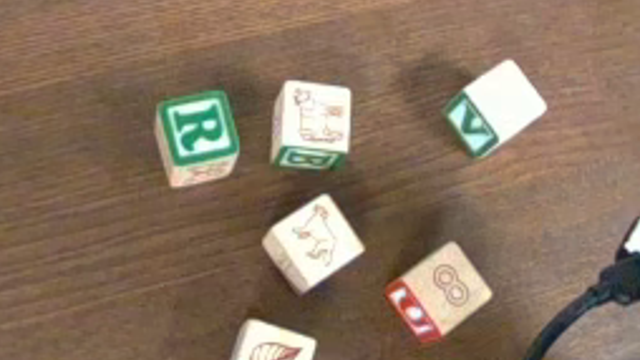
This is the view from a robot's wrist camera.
Input: Ignore everything else; how wide is the green-marked cube at pixel x=195, y=134?
Output: Roughly 3.3 centimeters.
Input: I'd like the distance from the camera to the green-marked cube at pixel x=195, y=134.
Output: Roughly 34.9 centimeters.
